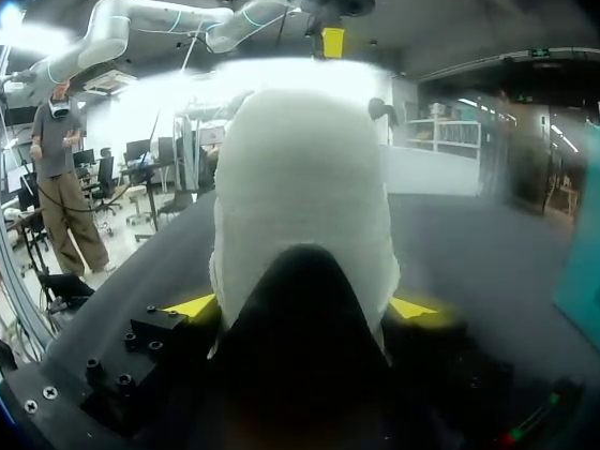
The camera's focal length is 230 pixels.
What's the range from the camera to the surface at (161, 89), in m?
3.409 m.
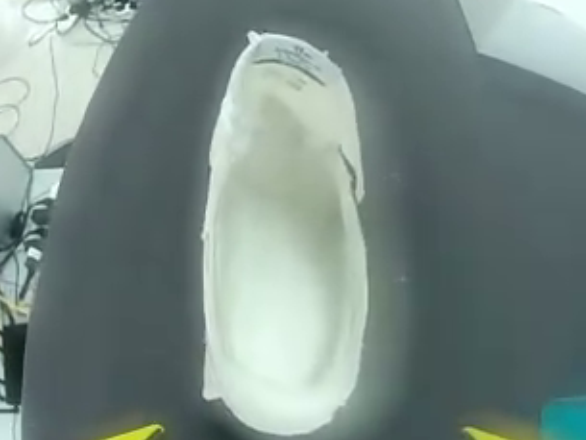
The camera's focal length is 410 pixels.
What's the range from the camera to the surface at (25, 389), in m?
0.229 m.
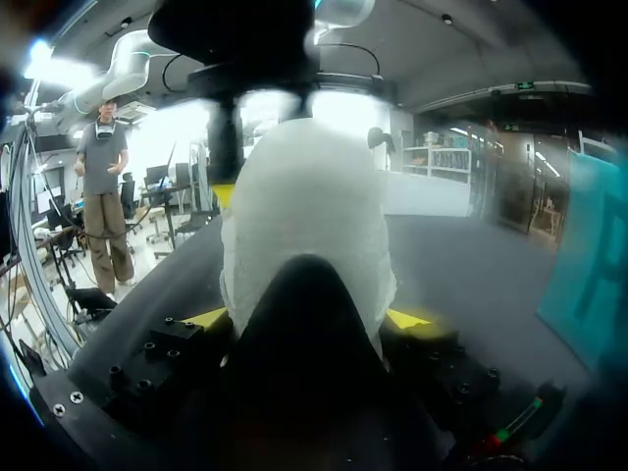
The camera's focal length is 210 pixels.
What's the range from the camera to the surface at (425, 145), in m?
3.569 m.
